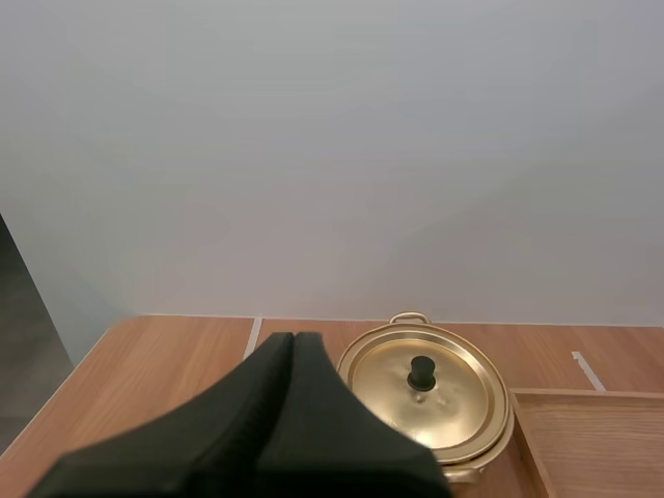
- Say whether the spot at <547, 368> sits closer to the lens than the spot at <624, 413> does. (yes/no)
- no
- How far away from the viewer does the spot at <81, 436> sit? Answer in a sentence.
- Measured from the camera, the spot at <81, 436> is 16.9 inches away.
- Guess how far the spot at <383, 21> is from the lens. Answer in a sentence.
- Seen from the camera, the spot at <383, 21> lies at a depth of 16.6 inches.
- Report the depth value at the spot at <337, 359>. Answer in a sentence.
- The camera's distance to the spot at <337, 359> comes out to 21.1 inches.
